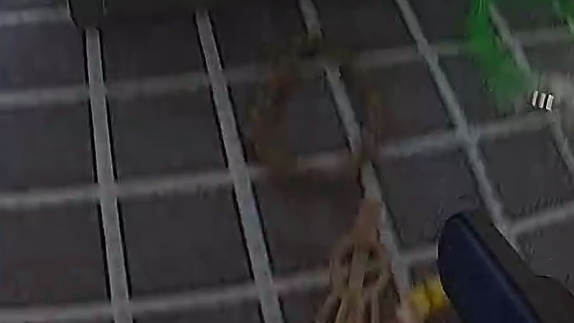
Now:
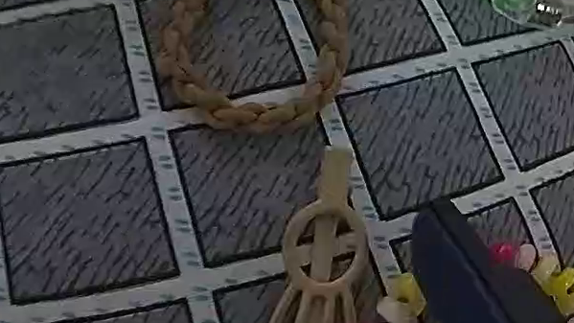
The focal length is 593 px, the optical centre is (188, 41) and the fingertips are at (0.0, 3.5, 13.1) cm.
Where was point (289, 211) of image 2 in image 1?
[335, 241]
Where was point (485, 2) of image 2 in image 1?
[490, 94]
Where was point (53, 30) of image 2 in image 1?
[163, 98]
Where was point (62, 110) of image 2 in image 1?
[171, 159]
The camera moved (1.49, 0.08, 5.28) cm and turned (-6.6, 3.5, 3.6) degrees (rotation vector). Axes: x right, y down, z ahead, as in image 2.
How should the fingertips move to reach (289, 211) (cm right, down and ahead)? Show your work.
In image 1: (335, 241)
Lens distortion: too large to triangulate
Depth by eye ≈ 12.9 cm
Right of the camera = (x − centre x) × depth ÷ focal length = (289 − 188) × 12.9 ÷ 593 = 2.2 cm
Down from the camera = (y − centre y) × depth ÷ focal length = (211 − 41) × 12.9 ÷ 593 = 3.7 cm
Offset = (right, down, depth) − fingertips = (2.2, 3.7, 12.9) − (0.0, 3.5, 13.1) = (2.2, 0.2, -0.2) cm
Between the fingers? maybe
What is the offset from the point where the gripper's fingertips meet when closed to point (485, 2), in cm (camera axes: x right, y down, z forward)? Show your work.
In image 1: (490, 94)
Lens distortion: too large to triangulate
Depth by eye ≈ 16.4 cm
Right of the camera ≈ 9.0 cm
Down from the camera ≈ -1.2 cm
Offset = (right, down, depth) − fingertips = (9.0, -1.2, 16.4) − (0.0, 3.5, 13.1) = (9.0, -4.7, 3.3) cm
Between the fingers? no
